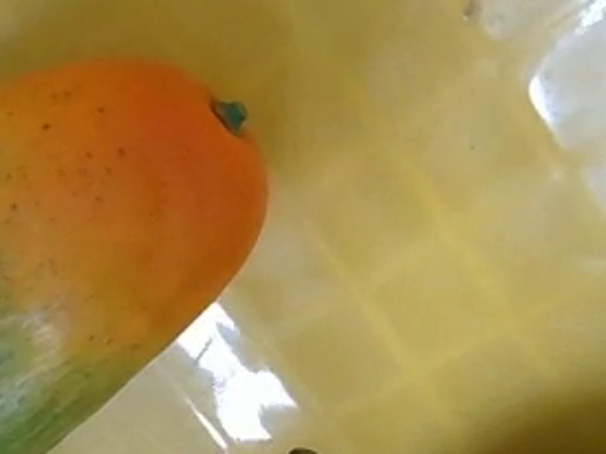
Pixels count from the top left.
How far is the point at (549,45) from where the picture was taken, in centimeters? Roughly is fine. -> 19 centimeters
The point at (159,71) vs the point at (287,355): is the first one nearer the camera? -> Yes
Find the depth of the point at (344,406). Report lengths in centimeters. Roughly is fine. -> 21 centimeters
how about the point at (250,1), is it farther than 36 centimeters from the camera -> No
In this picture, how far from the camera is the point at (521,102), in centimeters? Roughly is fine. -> 19 centimeters
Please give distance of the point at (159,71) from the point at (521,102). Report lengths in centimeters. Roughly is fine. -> 7 centimeters
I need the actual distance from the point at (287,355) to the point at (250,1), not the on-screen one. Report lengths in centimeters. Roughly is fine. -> 7 centimeters
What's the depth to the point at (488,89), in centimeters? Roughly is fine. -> 19 centimeters
